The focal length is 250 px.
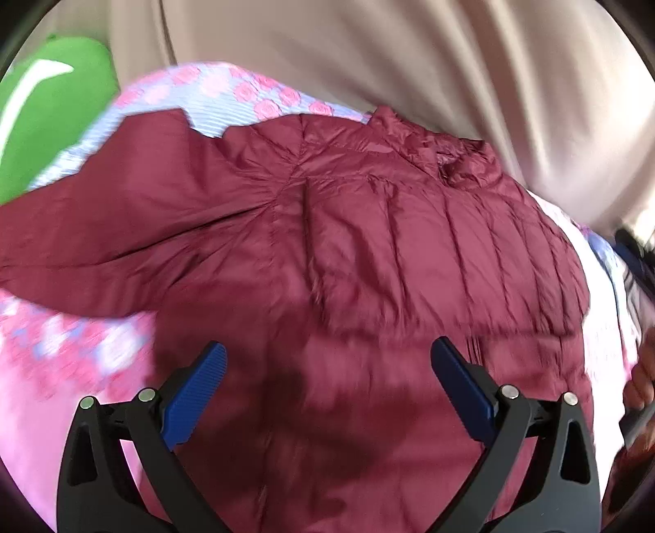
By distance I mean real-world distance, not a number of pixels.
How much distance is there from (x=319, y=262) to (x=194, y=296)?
0.254ft

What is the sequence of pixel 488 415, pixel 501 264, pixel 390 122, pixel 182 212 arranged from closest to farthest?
1. pixel 488 415
2. pixel 182 212
3. pixel 501 264
4. pixel 390 122

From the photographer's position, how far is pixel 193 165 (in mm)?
161

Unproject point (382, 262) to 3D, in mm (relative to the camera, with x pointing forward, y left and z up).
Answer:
(162, -37, 3)

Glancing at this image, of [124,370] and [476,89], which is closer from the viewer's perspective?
[124,370]

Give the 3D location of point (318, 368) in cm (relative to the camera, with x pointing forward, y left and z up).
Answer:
(12.3, 0.4, -5.2)

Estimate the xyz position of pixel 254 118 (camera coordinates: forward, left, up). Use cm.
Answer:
(24.1, 8.1, 16.9)

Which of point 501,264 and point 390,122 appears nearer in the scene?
point 501,264

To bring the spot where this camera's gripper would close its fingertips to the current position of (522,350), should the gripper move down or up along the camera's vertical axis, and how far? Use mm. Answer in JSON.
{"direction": "down", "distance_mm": 36}

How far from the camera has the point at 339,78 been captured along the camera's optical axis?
0.841 feet

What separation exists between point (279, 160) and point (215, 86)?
0.525 feet

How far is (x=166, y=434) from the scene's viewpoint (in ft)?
0.170

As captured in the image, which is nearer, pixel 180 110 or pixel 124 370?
pixel 124 370

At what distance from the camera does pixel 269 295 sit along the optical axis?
0.444 ft

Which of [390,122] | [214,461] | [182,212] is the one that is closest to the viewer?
[214,461]

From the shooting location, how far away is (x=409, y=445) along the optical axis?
107 millimetres

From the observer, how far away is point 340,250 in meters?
0.160

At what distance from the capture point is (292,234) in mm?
159

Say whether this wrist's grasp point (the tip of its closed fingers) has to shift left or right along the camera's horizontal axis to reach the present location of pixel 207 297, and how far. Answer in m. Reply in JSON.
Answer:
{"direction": "left", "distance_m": 0.066}

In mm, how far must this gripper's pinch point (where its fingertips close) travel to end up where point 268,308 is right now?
33

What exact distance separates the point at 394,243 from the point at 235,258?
10.6 cm

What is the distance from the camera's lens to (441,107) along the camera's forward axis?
0.866ft

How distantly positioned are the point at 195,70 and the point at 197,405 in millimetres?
341

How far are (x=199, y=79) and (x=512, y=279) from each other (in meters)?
0.403

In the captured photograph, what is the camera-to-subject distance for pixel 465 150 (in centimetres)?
25.7

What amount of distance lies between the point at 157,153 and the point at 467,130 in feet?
1.250

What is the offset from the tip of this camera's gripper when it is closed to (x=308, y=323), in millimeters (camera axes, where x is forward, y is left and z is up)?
(2, 9, 5)
